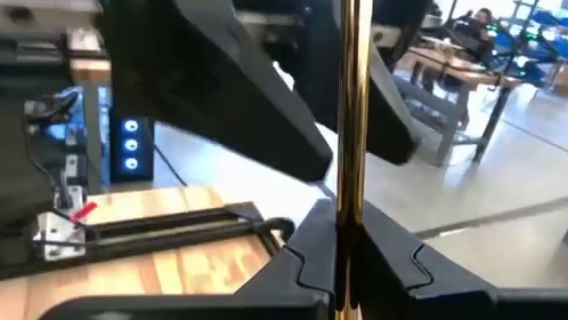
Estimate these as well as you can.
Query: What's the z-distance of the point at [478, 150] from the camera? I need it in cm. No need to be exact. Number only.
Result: 336
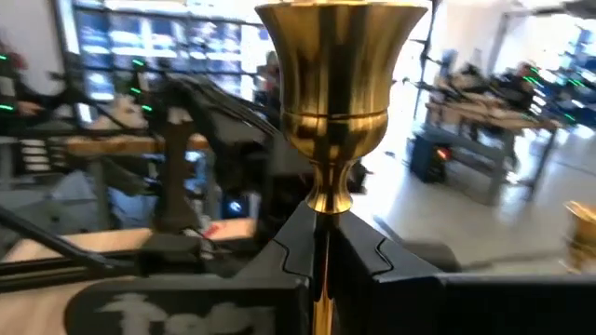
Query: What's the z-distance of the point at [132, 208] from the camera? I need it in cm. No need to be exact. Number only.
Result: 198
